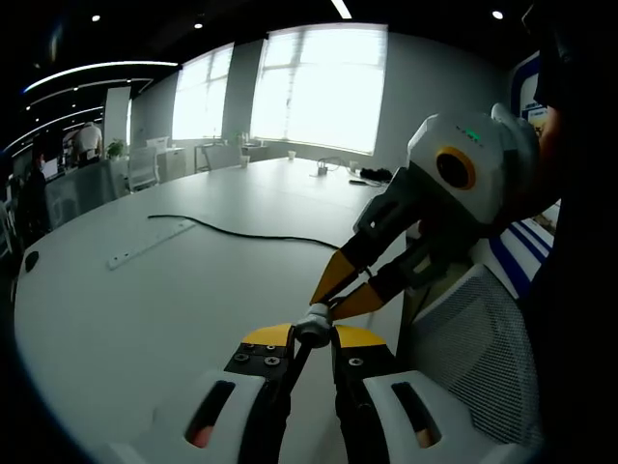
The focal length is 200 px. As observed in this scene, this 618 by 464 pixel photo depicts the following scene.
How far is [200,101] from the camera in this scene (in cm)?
294.4

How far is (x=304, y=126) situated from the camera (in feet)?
8.043

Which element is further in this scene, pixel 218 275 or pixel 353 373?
pixel 218 275

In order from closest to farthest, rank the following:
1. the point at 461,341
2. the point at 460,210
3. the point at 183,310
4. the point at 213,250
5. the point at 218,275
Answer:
the point at 460,210 < the point at 461,341 < the point at 183,310 < the point at 218,275 < the point at 213,250

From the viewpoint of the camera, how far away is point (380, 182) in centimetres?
146.5

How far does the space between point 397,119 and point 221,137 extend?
2805mm

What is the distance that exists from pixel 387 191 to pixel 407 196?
1.6 centimetres

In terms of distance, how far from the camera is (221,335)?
0.830 ft

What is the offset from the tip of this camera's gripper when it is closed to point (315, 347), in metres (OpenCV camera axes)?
(-0.002, 0.009, -0.006)

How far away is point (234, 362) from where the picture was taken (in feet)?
0.223

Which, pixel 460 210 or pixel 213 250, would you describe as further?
pixel 213 250

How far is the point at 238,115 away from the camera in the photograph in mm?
2742

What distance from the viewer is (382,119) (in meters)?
1.943

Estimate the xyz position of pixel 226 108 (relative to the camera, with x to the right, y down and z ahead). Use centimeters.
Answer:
(-146.2, -214.7, 277.4)

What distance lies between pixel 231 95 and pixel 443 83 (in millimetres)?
3122

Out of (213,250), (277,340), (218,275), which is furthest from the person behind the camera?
(213,250)

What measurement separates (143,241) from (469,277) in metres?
0.715

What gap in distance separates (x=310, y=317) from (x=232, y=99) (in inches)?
145.10

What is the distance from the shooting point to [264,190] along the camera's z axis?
0.888 meters

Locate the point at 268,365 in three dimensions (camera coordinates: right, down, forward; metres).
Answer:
(-0.017, 0.052, 0.068)

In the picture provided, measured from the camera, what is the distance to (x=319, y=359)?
0.247 metres

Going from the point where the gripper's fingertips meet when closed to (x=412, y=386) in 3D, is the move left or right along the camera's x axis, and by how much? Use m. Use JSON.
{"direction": "right", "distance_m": 0.030}

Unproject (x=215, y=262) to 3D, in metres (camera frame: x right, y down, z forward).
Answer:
(-0.207, 0.058, 0.402)

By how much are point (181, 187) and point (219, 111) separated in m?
2.977

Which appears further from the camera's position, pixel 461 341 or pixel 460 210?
pixel 461 341

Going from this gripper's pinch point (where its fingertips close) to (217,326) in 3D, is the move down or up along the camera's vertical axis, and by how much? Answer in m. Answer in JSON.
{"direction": "down", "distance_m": 0.081}

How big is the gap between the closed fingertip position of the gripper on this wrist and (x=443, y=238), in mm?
108
